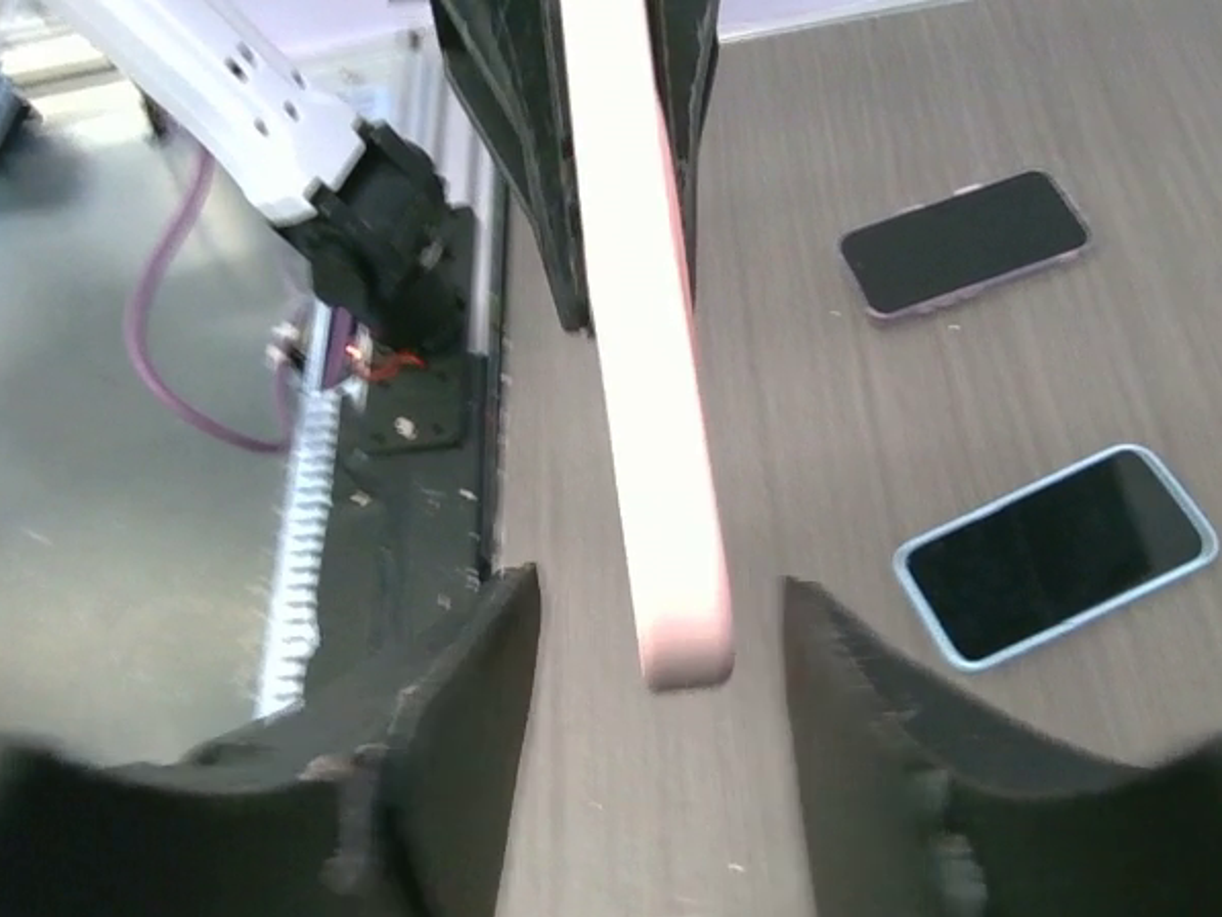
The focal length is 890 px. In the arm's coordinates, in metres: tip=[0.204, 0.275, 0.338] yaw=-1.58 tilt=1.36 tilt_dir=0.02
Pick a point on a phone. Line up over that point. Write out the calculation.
Phone: at (1063, 551)
Going straight down, the gripper lands at: (656, 593)
Offset right in the picture ≈ 0.165 m
Offset up in the picture ≈ 0.133 m
Picture right, in the arm's axes = (cos(yaw), sin(yaw)) = (cos(-1.58), sin(-1.58)) = (-0.009, -1.000)
Picture up, in the arm's axes = (-sin(yaw), cos(yaw)) = (1.000, -0.009)
Move = offset right · picture right + offset up · picture up = 0.165 · (-0.009, -1.000) + 0.133 · (1.000, -0.009) = (0.132, -0.166) m
New position = tip + move = (0.204, 0.275) + (0.132, -0.166) = (0.336, 0.109) m
Distance to move = √(0.132² + (-0.166)²) = 0.212 m
Lined up before the move (within 0.02 m)? 0.212 ≥ 0.02, so no
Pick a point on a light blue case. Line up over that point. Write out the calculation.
Light blue case: at (1124, 449)
Going straight down, the gripper lands at: (656, 593)
Offset right in the picture ≈ 0.207 m
Offset up in the picture ≈ 0.189 m
Picture right, in the arm's axes = (cos(yaw), sin(yaw)) = (cos(-1.58), sin(-1.58)) = (-0.009, -1.000)
Picture up, in the arm's axes = (-sin(yaw), cos(yaw)) = (1.000, -0.009)
Move = offset right · picture right + offset up · picture up = 0.207 · (-0.009, -1.000) + 0.189 · (1.000, -0.009) = (0.187, -0.209) m
New position = tip + move = (0.204, 0.275) + (0.187, -0.209) = (0.391, 0.066) m
Distance to move = √(0.187² + (-0.209)²) = 0.280 m
Lined up before the move (within 0.02 m)? 0.280 ≥ 0.02, so no
